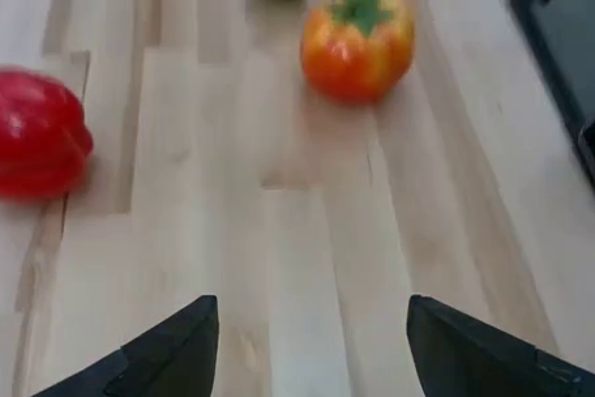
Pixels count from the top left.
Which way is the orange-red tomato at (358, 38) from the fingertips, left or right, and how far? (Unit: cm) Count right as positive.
4.2
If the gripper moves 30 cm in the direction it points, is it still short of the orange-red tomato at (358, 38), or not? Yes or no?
no
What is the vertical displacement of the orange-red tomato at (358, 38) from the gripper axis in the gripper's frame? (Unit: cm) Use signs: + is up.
8.4
